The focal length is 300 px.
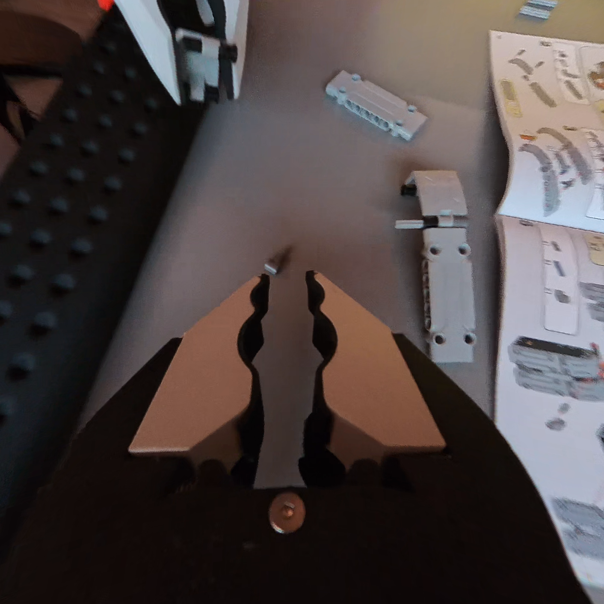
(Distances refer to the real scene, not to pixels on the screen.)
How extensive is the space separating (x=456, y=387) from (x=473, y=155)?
20.1 centimetres

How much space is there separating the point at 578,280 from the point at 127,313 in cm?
26.0

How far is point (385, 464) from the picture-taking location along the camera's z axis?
0.064 meters

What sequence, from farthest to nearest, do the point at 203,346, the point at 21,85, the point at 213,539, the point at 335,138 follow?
1. the point at 21,85
2. the point at 335,138
3. the point at 203,346
4. the point at 213,539

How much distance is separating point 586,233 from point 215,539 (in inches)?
9.84

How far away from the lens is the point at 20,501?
0.431ft

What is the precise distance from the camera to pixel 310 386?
0.165 metres

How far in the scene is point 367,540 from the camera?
0.047m

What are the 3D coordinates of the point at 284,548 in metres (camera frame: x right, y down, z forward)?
(-0.003, 0.038, 0.046)

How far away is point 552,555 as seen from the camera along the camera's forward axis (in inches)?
1.96

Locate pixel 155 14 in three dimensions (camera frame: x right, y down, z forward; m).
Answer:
(-0.068, -0.133, 0.138)

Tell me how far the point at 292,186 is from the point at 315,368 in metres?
0.120

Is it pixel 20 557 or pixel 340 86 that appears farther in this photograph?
pixel 340 86

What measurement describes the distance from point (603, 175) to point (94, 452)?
11.15 inches

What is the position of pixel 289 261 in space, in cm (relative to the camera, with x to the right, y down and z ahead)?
(-0.8, -2.5, 18.7)

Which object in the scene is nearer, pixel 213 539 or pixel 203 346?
pixel 213 539

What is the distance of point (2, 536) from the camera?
0.126 meters

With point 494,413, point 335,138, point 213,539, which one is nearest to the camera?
point 213,539

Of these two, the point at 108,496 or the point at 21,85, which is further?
the point at 21,85

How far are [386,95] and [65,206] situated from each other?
0.736 ft

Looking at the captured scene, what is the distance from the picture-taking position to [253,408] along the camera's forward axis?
0.072 meters

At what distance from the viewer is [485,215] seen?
20.1 cm

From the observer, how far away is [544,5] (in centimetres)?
26.5
